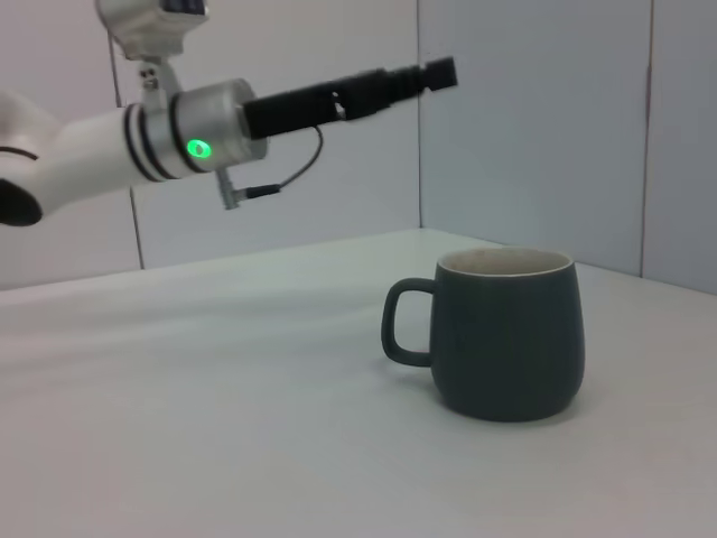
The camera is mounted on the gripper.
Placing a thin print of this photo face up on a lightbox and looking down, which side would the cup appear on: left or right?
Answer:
right
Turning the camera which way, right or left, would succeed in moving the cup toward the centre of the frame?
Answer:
right
